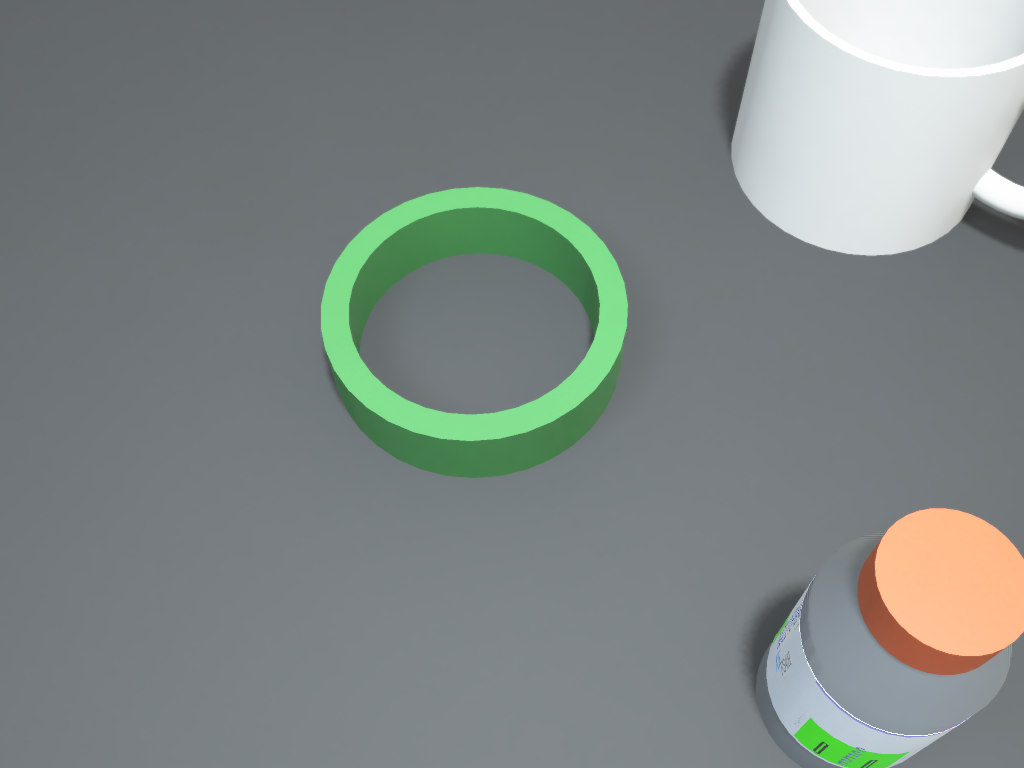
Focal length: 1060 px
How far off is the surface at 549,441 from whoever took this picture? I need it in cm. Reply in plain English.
The camera is 30.8 centimeters from the surface at 549,441.
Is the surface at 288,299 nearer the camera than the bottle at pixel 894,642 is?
no
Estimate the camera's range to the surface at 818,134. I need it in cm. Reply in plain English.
I'd say 32.1 centimeters.
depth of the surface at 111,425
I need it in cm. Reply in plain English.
Approximately 32.7 centimeters.
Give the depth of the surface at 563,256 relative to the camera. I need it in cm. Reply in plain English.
It's 34.0 centimeters away.
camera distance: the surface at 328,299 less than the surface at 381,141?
yes
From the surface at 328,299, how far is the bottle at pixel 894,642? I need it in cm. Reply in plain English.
Around 19.0 centimeters, point to point.
